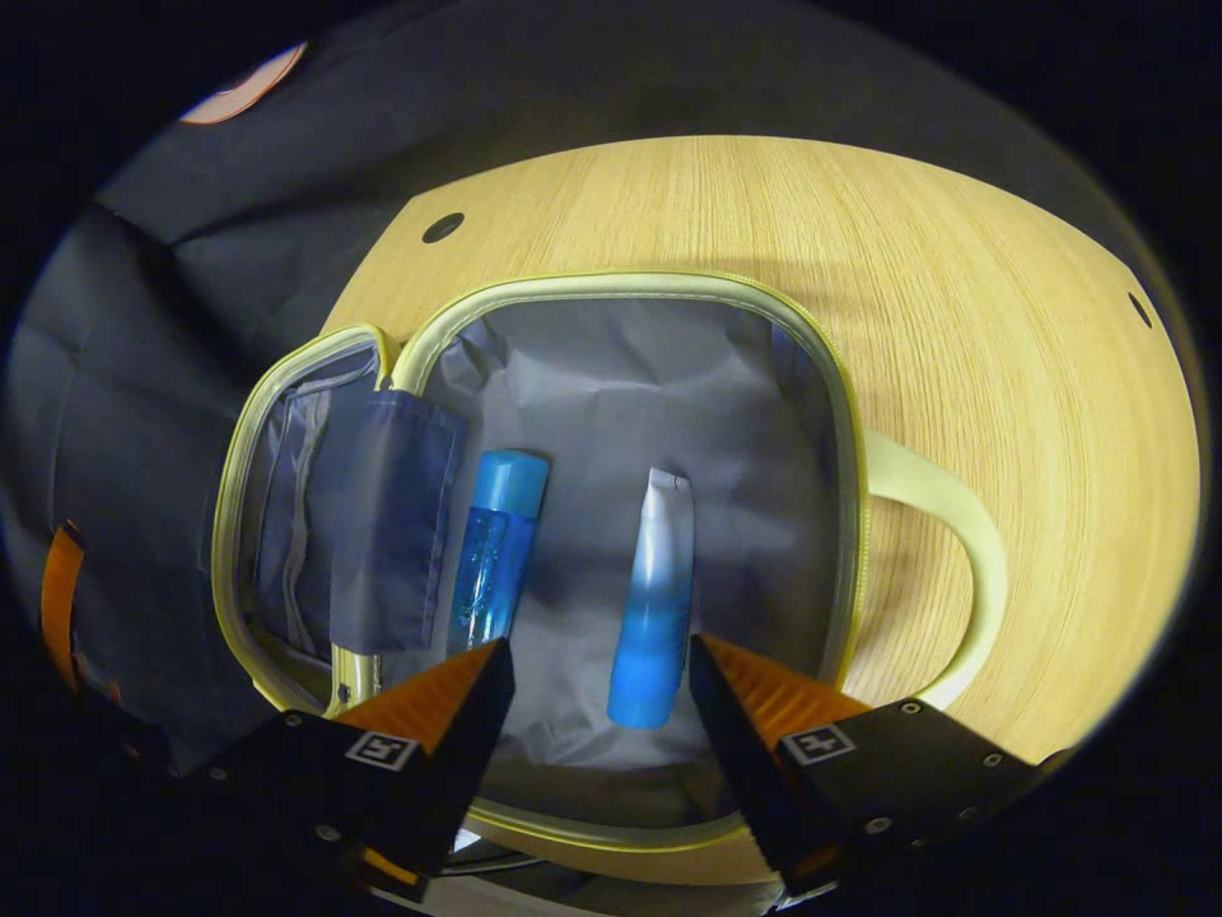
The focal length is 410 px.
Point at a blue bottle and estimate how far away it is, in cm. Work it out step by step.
Pixel: (512, 475)
Endpoints: (462, 548), (524, 563)
Apparent span = √((524 - 462)² + (563 - 548)²) = 64 px
Actual span ≈ 3.4 cm
Distance = focal length × actual span / apparent span = 410 × 3.4 / 64 = 21.8 cm
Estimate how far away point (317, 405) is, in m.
0.28
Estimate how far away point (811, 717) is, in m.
0.07
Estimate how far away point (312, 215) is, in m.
0.31
